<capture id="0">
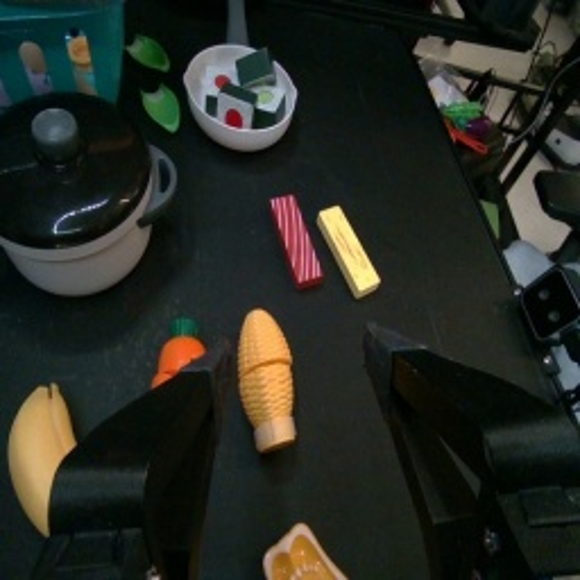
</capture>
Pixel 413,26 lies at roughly 22 inches from the camera.
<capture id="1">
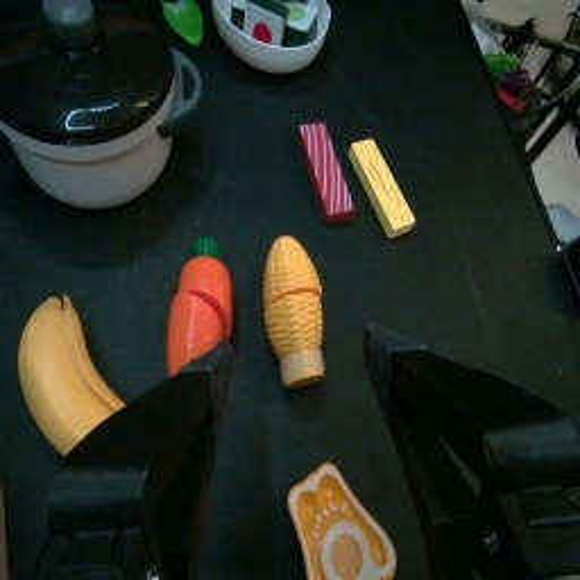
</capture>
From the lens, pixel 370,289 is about 11 inches away.
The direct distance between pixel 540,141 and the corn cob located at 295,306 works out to 72 inches.
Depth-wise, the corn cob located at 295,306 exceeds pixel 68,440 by 2 inches.
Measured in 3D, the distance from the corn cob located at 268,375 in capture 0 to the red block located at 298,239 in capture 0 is 5 inches.
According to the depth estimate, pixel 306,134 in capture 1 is 12 inches from the camera.
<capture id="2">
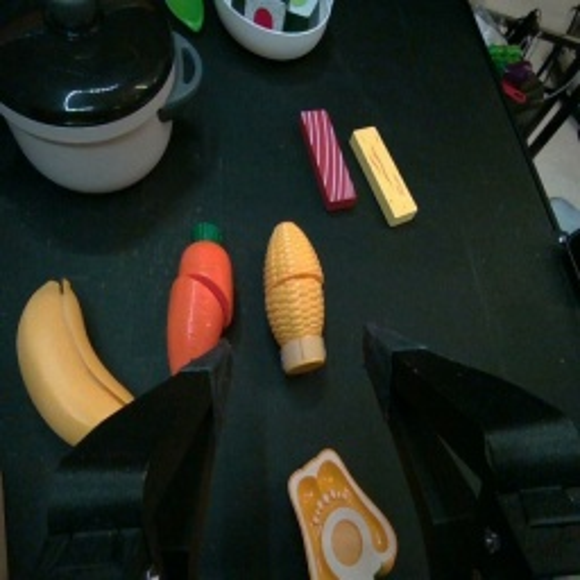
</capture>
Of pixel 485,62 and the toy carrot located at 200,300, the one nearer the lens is the toy carrot located at 200,300.
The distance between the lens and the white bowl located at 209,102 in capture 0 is 14 inches.
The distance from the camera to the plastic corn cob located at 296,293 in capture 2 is 8 inches.
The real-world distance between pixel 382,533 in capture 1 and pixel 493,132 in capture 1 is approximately 14 inches.
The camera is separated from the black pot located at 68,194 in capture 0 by 9 inches.
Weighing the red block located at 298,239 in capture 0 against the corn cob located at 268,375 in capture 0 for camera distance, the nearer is the corn cob.
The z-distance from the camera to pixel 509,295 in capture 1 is 12 inches.
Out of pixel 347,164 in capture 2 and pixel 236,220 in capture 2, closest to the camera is pixel 236,220 in capture 2.
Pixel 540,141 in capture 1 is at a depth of 62 inches.
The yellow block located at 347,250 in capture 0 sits 13 inches from the camera.
